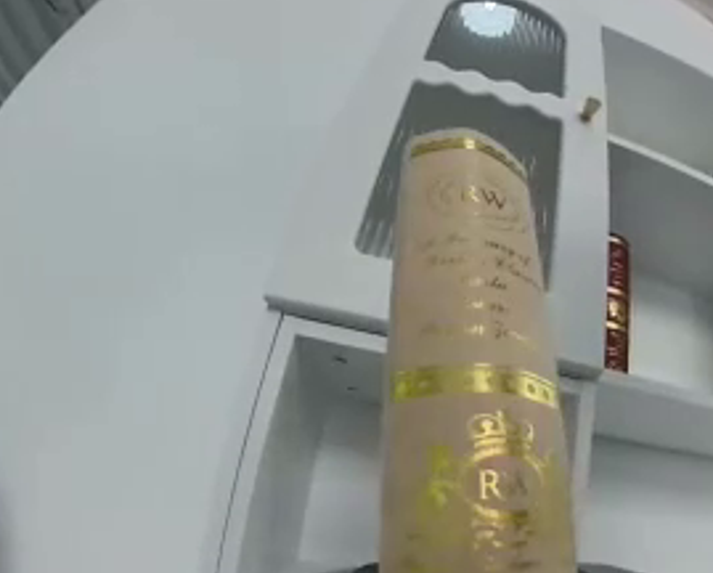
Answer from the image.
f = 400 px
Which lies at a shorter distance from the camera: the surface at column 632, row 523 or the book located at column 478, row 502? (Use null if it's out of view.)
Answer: the book located at column 478, row 502
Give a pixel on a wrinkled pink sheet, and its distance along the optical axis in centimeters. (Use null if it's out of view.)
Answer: null
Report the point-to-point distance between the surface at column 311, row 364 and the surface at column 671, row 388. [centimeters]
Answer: roughly 35.7 cm
